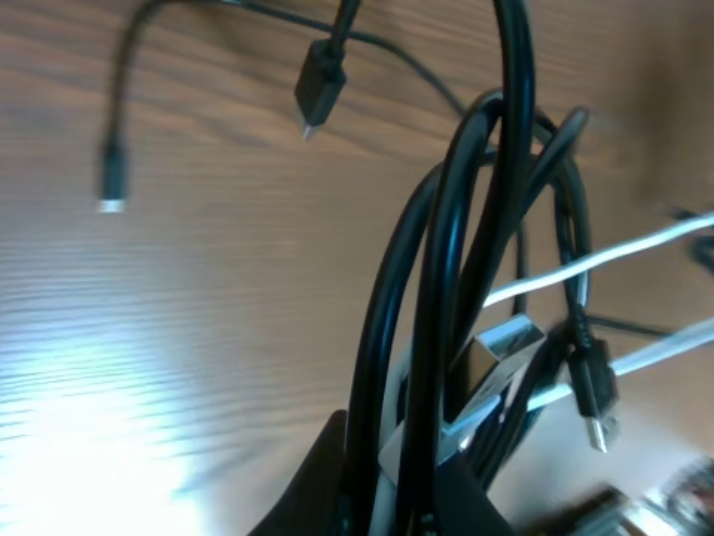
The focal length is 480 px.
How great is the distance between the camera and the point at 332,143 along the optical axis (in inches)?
11.42

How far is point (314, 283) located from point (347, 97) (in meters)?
0.114

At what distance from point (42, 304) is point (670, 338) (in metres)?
0.666

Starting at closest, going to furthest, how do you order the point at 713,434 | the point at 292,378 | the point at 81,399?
the point at 81,399 → the point at 292,378 → the point at 713,434

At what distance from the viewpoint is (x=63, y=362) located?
240mm

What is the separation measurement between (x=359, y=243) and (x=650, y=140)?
35.9 centimetres

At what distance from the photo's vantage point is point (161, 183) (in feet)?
0.807

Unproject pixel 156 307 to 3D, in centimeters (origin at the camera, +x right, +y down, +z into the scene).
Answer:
(-10.3, 2.0, 25.7)

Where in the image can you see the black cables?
(420, 298)

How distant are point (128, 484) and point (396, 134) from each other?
257 mm

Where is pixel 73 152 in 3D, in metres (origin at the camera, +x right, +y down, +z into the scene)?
(-0.127, -0.052, 0.224)

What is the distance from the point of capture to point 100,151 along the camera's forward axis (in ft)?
0.753

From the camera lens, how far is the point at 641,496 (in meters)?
0.657

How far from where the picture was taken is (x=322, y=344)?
316mm

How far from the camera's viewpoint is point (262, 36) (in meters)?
0.256

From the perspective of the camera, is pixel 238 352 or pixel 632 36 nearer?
pixel 238 352

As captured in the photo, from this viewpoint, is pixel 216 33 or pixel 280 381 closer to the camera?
pixel 216 33

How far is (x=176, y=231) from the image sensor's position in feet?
0.835
